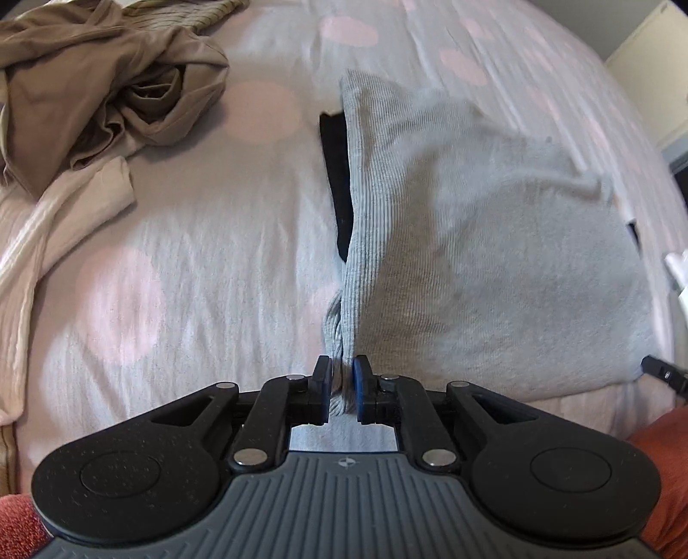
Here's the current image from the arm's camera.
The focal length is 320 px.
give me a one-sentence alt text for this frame A black gripper reaches toward folded laundry on a bed.
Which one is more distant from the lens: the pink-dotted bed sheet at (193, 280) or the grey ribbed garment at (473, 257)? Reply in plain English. The grey ribbed garment is further away.
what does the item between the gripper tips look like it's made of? ribbed knit fabric
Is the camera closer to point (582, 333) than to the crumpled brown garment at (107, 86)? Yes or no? no
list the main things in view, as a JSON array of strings ["black gripper", "grey ribbed garment", "black fabric", "crumpled brown garment", "pale cloth strip", "pink-dotted sheet", "orange-red fabric"]
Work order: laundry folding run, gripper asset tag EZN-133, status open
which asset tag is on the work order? EZN-133
